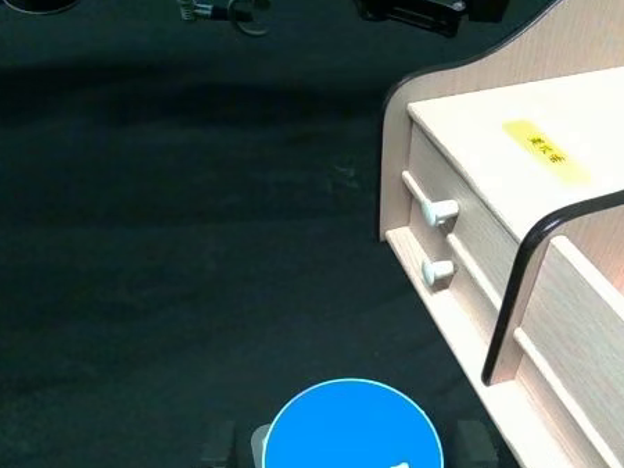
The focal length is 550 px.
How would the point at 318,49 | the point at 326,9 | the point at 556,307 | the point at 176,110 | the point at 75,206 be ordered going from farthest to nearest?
the point at 326,9 > the point at 318,49 > the point at 176,110 > the point at 75,206 > the point at 556,307

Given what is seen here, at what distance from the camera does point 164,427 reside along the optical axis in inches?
8.94

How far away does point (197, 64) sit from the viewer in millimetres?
498

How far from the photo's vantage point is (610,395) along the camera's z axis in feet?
0.52

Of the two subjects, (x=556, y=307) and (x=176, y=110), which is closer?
(x=556, y=307)

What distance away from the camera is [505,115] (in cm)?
24.5

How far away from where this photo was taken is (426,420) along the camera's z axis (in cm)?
16.6

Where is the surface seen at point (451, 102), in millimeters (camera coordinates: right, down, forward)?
(65, -61, 256)

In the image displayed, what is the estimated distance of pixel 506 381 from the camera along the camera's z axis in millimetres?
226

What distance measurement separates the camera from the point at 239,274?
293 millimetres

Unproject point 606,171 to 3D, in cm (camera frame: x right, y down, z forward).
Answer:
(11.5, -2.4, 21.1)

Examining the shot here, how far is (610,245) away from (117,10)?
1.901ft

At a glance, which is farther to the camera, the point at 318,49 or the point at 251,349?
the point at 318,49

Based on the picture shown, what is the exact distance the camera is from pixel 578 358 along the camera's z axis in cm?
17.0

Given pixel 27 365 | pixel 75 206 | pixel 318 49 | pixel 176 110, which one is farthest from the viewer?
pixel 318 49

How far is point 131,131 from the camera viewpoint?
0.41m

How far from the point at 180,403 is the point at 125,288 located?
8.2 cm

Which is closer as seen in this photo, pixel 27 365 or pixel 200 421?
pixel 200 421

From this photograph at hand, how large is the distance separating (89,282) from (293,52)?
1.009ft

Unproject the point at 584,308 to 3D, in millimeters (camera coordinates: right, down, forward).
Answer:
(83, 23, 163)

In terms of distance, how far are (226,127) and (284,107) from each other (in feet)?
0.16

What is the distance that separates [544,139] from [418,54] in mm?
293

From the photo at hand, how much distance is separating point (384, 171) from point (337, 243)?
5.2cm
